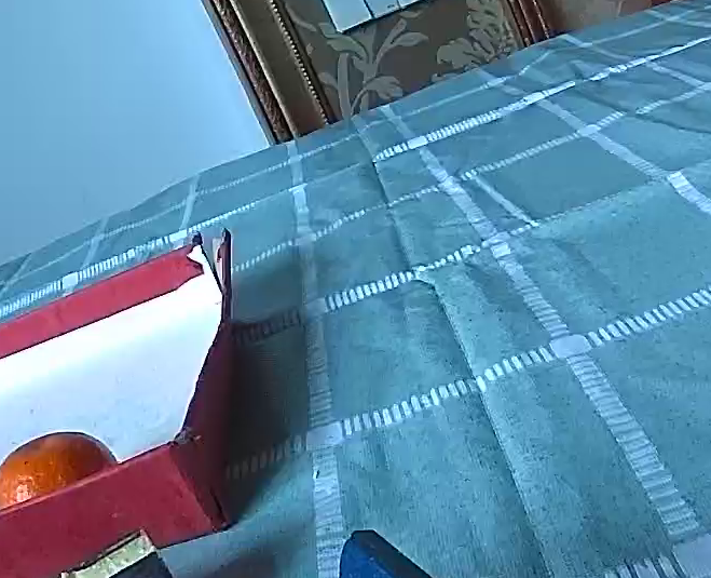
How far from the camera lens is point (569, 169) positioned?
15.93 inches

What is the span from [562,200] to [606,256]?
71 millimetres

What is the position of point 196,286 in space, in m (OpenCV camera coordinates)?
(-0.079, -0.001, 0.399)

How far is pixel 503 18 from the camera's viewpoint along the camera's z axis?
97.9cm

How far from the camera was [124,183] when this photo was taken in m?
0.945

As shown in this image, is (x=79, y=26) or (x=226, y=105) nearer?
(x=79, y=26)

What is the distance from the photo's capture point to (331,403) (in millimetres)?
283

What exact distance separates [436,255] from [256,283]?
4.06 inches

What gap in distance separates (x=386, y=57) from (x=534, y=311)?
0.709 meters

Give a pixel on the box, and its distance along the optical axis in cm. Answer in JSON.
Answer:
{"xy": [132, 508], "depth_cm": 22.8}

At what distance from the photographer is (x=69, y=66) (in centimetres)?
89.0

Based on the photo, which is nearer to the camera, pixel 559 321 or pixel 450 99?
pixel 559 321

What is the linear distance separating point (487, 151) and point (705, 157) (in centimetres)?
15.1

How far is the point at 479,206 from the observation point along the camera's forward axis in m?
0.405

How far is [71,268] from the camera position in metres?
0.608

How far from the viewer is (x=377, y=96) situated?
950 millimetres

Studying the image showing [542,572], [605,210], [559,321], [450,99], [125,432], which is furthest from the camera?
[450,99]

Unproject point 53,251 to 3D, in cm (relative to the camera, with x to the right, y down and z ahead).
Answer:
(-26.9, -3.6, 69.0)
